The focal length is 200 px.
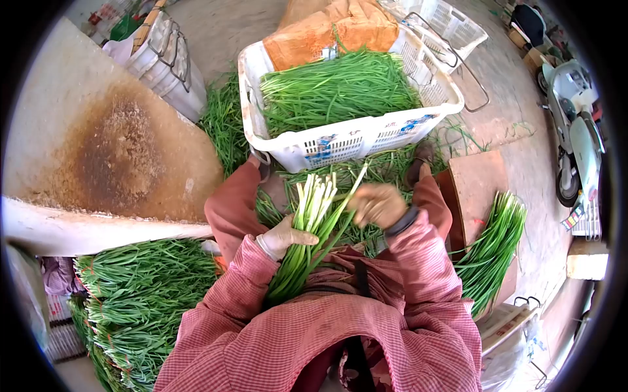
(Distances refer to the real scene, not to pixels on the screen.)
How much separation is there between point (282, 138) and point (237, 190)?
0.19m

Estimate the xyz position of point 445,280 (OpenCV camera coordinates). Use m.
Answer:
(0.217, 0.131, 0.244)

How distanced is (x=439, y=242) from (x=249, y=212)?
1.369 feet

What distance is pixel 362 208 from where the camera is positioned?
0.32m

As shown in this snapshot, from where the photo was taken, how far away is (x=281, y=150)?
543mm

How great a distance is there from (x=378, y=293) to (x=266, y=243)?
0.877 ft

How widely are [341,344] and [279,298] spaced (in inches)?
7.93

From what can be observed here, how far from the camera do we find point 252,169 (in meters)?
0.69

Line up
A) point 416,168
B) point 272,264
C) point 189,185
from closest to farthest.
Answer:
1. point 272,264
2. point 189,185
3. point 416,168

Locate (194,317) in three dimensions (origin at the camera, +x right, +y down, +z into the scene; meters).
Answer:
(-0.183, 0.192, 0.240)

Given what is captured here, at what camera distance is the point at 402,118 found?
0.48 meters

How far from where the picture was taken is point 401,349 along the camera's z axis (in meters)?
0.16

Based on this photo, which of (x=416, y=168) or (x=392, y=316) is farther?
(x=416, y=168)

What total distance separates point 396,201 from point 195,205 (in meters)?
0.51

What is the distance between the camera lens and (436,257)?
0.844 ft

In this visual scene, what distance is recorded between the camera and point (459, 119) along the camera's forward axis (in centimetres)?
78.2

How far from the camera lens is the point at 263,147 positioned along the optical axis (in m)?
0.49

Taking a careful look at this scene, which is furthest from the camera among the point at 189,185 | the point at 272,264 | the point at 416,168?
the point at 416,168

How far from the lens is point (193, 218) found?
471 millimetres

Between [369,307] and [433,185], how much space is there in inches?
19.53

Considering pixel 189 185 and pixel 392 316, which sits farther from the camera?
pixel 189 185

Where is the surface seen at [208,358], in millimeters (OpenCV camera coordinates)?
(-102, 165, 136)
